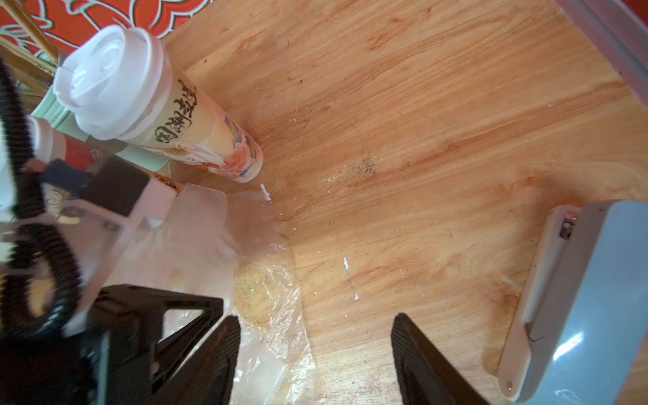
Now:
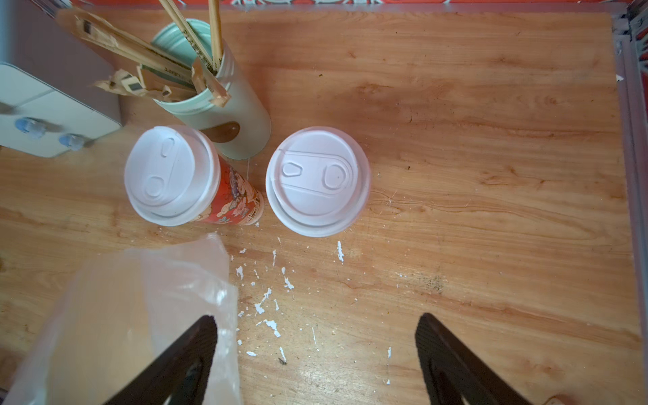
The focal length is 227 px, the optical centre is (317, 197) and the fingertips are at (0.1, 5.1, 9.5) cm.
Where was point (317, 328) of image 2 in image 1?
[267, 280]
